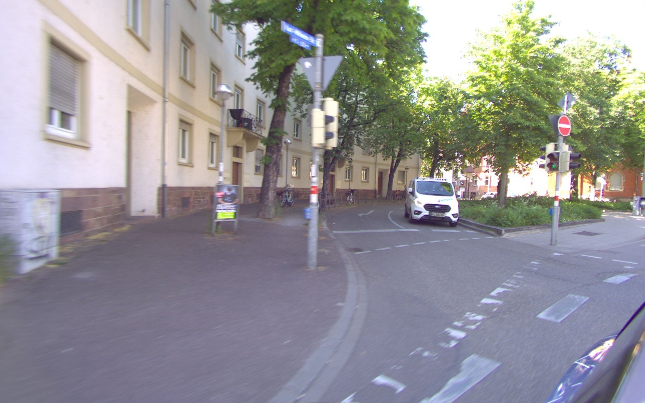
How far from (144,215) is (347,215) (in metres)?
9.89

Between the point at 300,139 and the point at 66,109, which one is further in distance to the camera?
the point at 300,139

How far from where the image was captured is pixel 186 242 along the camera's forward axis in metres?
7.31

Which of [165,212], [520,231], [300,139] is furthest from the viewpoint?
[300,139]

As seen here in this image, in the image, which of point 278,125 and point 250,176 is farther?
point 250,176

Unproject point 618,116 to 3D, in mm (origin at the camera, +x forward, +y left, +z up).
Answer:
(22222, -20021, 5215)

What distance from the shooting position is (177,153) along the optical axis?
39.6ft

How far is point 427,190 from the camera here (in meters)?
14.7

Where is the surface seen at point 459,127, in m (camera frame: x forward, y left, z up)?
(19.26, -8.18, 3.88)

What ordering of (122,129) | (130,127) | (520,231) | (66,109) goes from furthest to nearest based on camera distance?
(520,231) → (130,127) → (122,129) → (66,109)

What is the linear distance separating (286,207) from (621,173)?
168ft

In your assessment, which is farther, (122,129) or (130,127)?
(130,127)

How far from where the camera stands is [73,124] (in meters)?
6.50

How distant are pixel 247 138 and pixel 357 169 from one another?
1849 cm

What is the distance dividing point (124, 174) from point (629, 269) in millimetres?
11544

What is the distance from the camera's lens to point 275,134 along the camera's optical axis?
1163cm

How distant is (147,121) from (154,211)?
267 cm

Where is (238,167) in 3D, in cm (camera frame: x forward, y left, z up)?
(1945, 465, 170)

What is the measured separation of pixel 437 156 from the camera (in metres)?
38.3

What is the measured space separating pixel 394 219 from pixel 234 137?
898cm

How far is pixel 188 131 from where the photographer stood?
13.3 meters

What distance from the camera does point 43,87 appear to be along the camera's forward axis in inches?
207

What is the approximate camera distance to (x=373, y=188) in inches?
1513
